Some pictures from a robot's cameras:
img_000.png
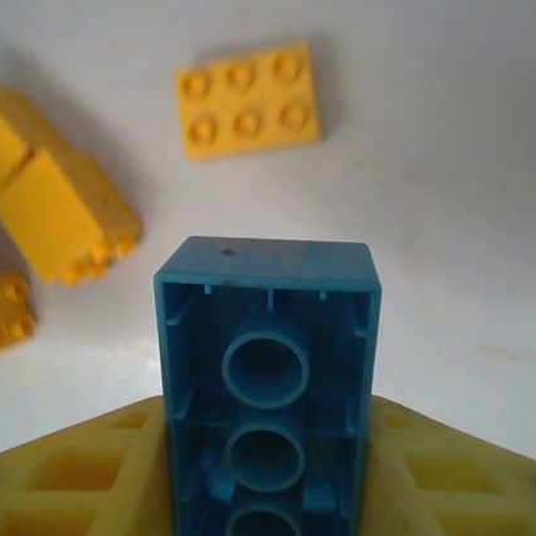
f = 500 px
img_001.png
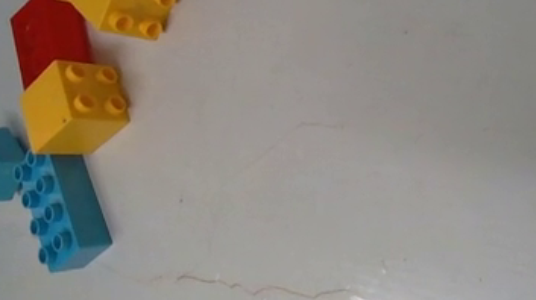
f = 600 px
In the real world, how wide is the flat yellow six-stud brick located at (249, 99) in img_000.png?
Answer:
3cm
